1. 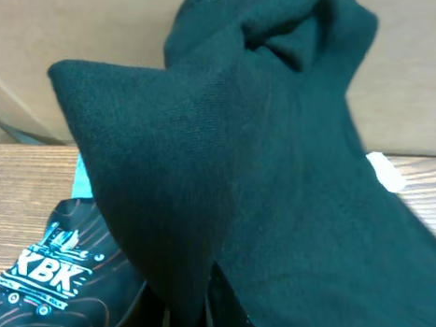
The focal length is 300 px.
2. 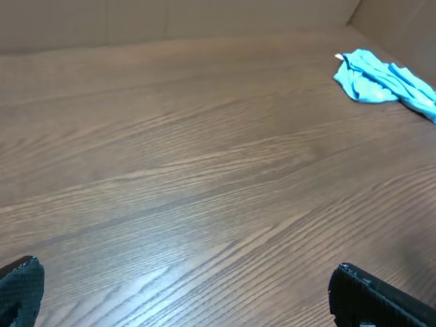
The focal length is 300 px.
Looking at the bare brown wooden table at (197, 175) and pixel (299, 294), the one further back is the bare brown wooden table at (197, 175).
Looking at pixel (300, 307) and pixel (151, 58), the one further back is pixel (151, 58).
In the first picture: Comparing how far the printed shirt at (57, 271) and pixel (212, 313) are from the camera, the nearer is pixel (212, 313).
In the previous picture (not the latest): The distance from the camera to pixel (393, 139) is 34.2 centimetres.
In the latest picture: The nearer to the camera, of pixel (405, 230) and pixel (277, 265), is pixel (277, 265).
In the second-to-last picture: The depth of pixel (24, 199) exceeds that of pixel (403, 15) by 15.3 centimetres.
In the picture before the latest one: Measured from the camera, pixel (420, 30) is 21.5 centimetres away.
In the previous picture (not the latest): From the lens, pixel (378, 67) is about 24.7 centimetres away.
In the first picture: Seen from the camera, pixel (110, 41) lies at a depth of 24.1 centimetres.
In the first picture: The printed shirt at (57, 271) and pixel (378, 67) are 29.7 centimetres apart.
